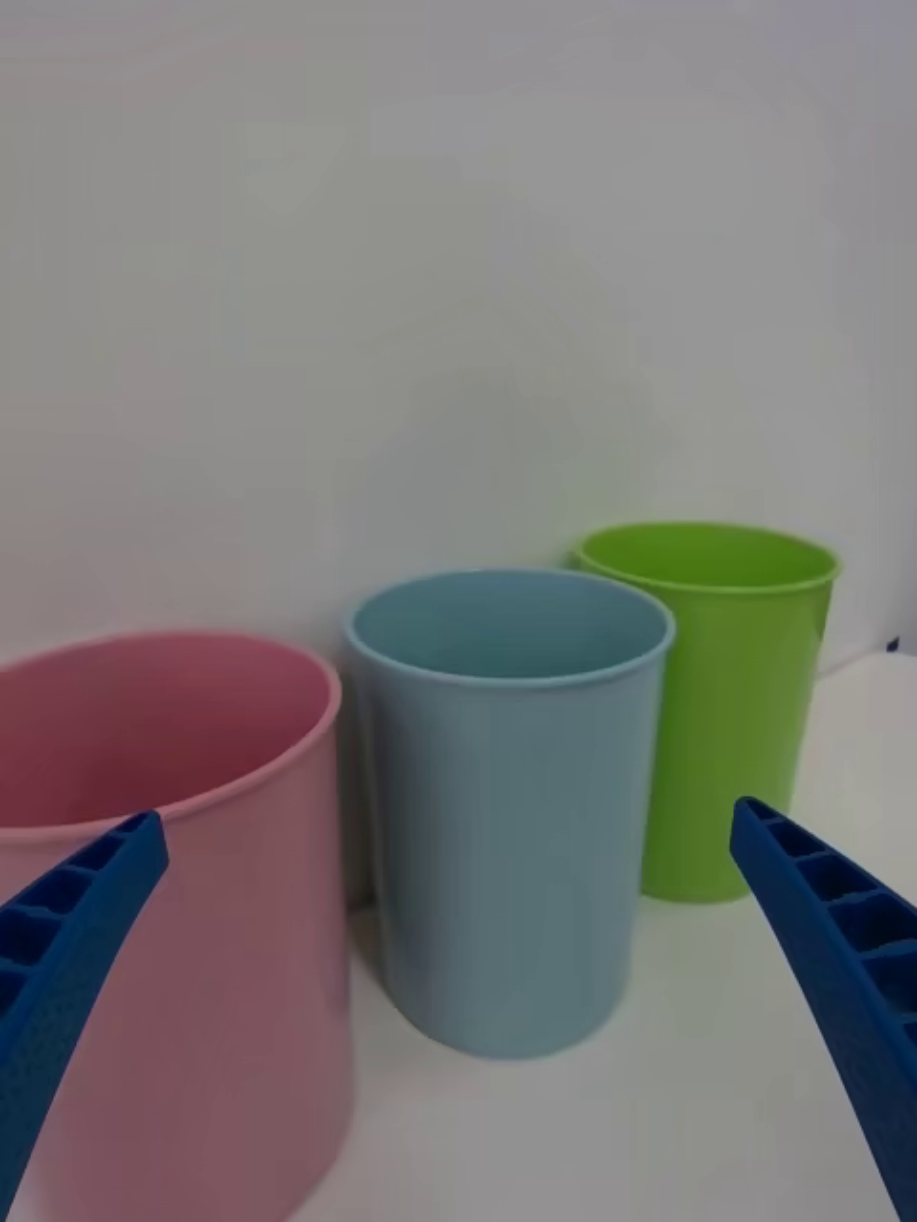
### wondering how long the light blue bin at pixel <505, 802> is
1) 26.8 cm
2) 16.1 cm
1

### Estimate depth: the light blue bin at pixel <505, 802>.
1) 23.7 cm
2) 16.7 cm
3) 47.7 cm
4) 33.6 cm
4

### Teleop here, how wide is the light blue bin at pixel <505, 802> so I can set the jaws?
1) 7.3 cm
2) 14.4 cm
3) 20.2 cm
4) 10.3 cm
2

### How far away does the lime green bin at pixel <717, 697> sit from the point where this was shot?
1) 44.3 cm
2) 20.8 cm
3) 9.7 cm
1

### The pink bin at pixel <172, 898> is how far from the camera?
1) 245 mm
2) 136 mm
1

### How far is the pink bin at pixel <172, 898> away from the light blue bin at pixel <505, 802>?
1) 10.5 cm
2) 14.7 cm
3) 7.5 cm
2

